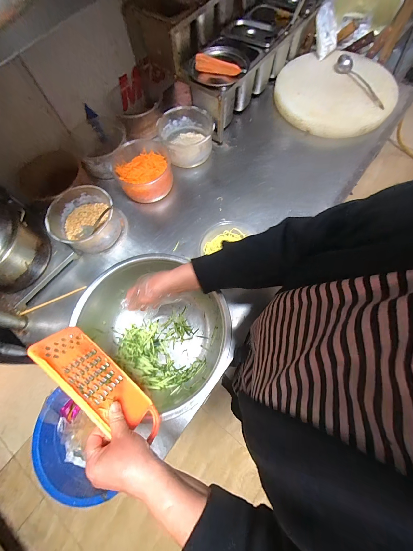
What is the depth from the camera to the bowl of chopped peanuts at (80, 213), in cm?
63.4
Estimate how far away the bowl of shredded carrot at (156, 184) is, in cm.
69.6
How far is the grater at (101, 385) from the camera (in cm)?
36.2
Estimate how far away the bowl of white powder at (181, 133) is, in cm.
73.5
